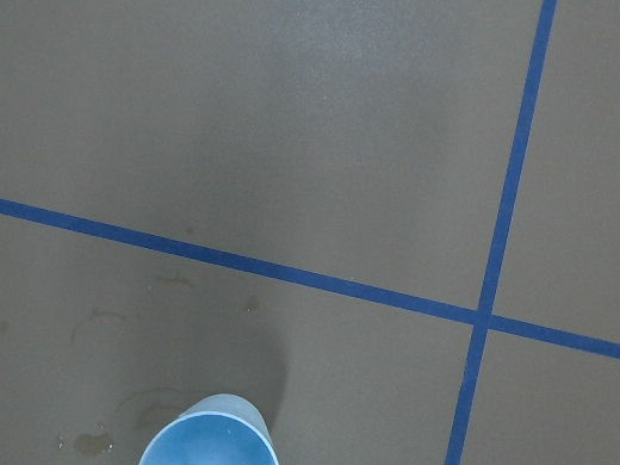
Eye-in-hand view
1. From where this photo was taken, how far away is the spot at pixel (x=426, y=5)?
Relative to the camera, the spot at pixel (x=426, y=5) sits at a depth of 38.9 cm.
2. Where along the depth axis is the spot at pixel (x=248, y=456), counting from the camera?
The distance between the lens and the spot at pixel (x=248, y=456) is 36.5 cm.
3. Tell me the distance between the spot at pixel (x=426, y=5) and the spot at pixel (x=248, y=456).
The spot at pixel (x=248, y=456) lies at a distance from the spot at pixel (x=426, y=5) of about 33.3 cm.
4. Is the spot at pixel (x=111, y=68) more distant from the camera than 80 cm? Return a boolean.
False
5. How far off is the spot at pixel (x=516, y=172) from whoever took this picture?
In this image, the depth of the spot at pixel (x=516, y=172) is roughly 38.7 cm.
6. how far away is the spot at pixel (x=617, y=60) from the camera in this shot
The spot at pixel (x=617, y=60) is at a depth of 39.4 cm.
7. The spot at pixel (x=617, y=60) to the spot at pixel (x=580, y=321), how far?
From the spot at pixel (x=617, y=60) to the spot at pixel (x=580, y=321) it is 18.6 cm.
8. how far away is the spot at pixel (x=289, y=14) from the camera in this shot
Measured from the camera, the spot at pixel (x=289, y=14) is 38.3 cm away.
